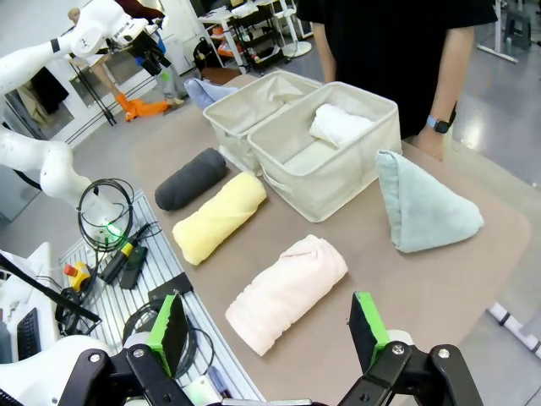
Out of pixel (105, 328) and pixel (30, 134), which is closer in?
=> It's pixel (105, 328).
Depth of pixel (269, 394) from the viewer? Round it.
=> I'd say 45 cm.
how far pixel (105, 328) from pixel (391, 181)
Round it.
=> About 88 cm.
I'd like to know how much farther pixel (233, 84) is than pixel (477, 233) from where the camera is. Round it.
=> Approximately 69 cm.
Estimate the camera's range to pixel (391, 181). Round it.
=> 44 cm from the camera.
